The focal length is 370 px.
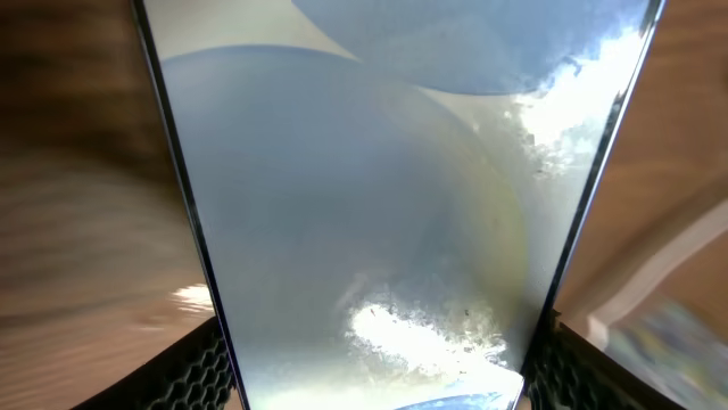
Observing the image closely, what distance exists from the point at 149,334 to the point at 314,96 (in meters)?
0.110

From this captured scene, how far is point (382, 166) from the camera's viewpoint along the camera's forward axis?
0.223 feet

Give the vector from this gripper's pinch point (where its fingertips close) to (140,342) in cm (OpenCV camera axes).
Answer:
(-7.7, 1.3, 3.1)

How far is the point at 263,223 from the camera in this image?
0.073 m

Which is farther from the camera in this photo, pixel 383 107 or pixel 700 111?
pixel 700 111

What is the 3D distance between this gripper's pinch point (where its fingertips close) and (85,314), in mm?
81

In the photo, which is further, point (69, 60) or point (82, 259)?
point (82, 259)

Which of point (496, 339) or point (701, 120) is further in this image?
point (701, 120)

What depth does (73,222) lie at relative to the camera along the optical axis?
0.085m

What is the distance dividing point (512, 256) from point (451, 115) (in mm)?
34

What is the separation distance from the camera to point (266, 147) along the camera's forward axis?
6.6 centimetres

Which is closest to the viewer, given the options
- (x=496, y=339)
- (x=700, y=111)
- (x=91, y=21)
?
(x=91, y=21)

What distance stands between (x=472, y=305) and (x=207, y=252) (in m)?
0.058

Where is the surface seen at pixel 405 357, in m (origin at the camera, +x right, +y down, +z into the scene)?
(0.010, 0.037, 0.090)

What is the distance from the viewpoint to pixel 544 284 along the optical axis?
0.081 metres

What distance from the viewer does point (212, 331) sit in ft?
0.271

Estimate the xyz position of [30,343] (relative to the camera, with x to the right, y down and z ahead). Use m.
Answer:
(-0.096, 0.039, 0.105)

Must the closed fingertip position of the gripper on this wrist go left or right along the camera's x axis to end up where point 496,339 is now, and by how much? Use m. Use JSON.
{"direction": "right", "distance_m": 0.032}

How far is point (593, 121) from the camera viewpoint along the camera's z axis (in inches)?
2.57

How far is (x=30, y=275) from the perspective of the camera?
0.295 feet

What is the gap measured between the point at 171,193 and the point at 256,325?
3.9 centimetres

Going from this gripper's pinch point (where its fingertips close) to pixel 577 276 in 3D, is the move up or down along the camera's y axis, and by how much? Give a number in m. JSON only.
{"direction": "down", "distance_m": 0.028}

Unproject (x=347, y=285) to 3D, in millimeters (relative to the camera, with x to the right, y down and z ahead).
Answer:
(-4, 17, 80)

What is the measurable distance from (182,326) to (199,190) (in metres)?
0.083

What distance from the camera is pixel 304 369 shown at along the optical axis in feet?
0.298

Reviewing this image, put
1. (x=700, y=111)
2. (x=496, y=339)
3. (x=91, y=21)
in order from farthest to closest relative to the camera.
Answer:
(x=700, y=111) > (x=496, y=339) > (x=91, y=21)
